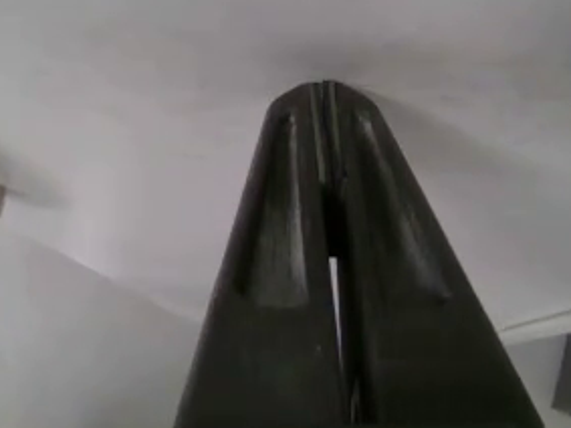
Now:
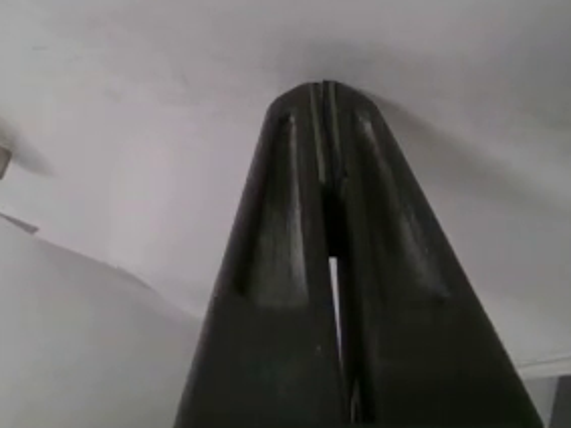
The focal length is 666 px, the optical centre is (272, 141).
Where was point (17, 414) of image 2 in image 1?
[19, 395]
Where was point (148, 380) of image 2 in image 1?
[150, 361]
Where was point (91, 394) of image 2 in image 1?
[93, 375]
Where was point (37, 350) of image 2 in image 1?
[39, 331]
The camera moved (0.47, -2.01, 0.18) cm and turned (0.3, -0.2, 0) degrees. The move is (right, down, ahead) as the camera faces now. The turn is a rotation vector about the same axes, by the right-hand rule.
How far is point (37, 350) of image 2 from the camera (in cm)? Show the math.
Same point in image 1: (39, 331)
Lens distortion: small
With the camera's turn undone = (39, 331) rotated by (-0.3, 0.2, 0) degrees = (41, 335)
Disparity in y = 335 - 350 = -15 px
Pixels from centre = 335 - 141 = 194 px
Depth = (focal length * move down - pixels from centre * move ahead) / disparity = (666 * (-2.01) - 194 * 0.18) / (-15) = (-1338.66 - 34.92) / (-15) = -1373.58 / (-15) = 91.6 cm
